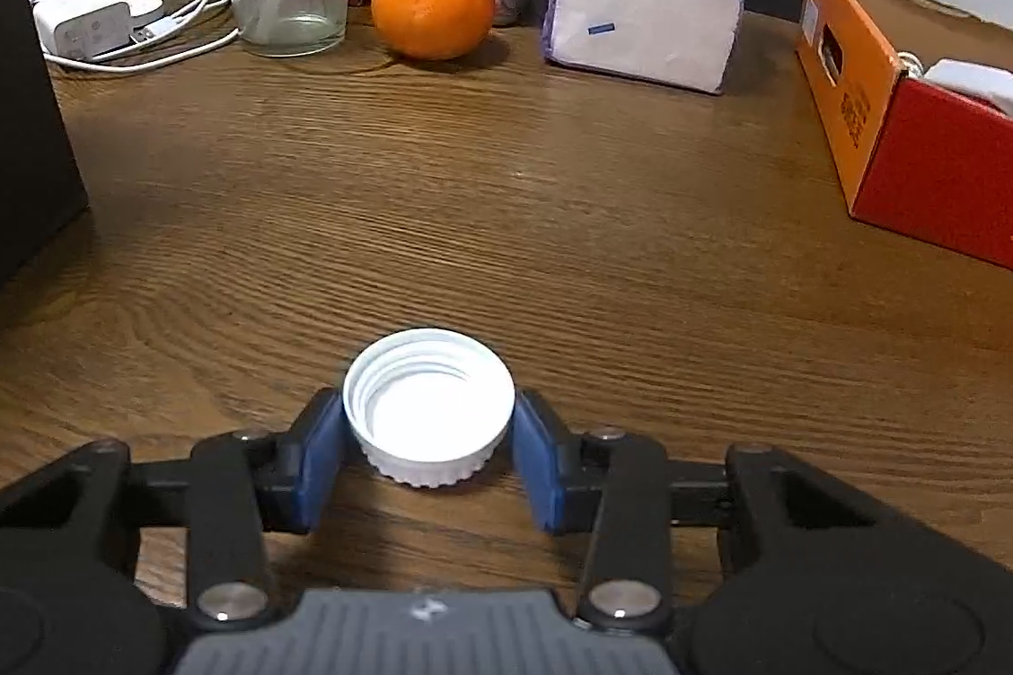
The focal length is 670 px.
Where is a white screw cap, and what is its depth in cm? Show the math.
Pixel: (428, 407)
Endpoints: (396, 332), (469, 477)
Apparent span = sqrt((469 - 396)^2 + (477 - 332)^2) = 162 px
Actual span: about 4.0 cm
Depth = focal length * actual span / apparent span = 670 * 4.0 / 162 = 16.5 cm
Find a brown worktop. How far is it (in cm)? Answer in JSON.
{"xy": [525, 218], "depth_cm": 24.2}
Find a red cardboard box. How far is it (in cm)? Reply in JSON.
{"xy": [974, 173], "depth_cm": 21.1}
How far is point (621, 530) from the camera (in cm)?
7.5
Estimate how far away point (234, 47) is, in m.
0.358
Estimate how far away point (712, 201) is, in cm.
25.5
